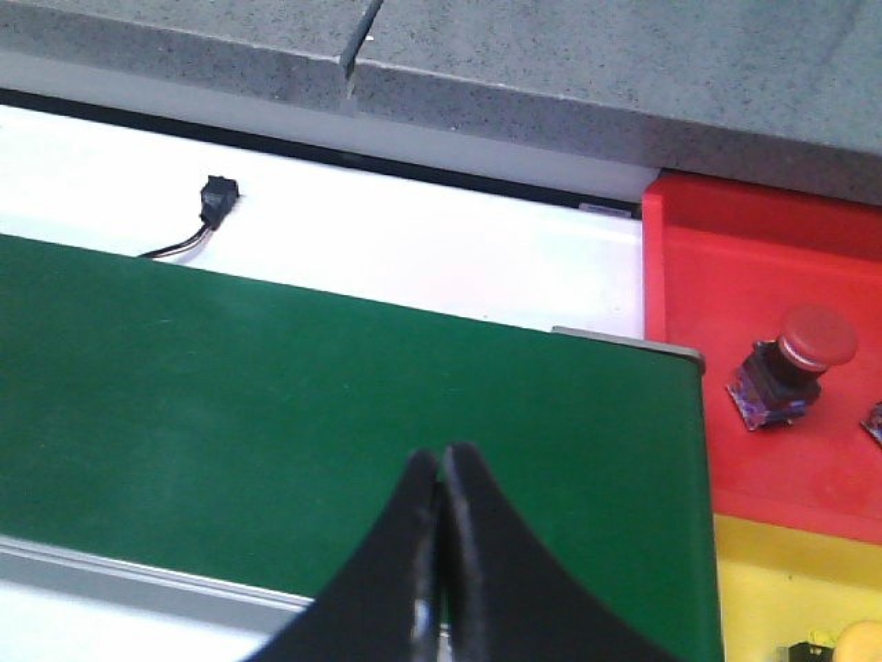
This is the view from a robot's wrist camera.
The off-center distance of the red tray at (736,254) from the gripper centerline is 8.2in to the right.
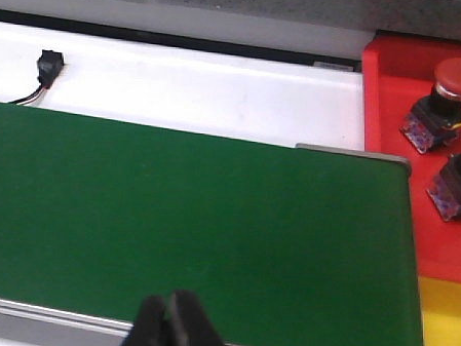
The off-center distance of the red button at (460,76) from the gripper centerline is 8.8in to the right.
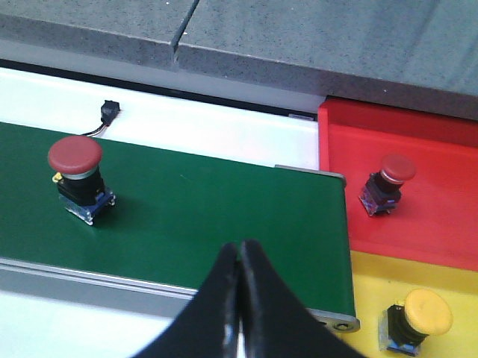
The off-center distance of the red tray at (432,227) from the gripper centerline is 9.0in to the right.
